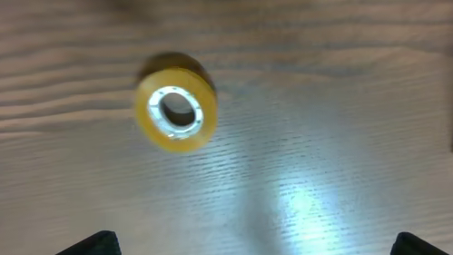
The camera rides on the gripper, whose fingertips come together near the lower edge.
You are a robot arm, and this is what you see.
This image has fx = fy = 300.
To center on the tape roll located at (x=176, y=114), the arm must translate left.
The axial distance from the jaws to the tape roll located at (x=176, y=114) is 5.1in.
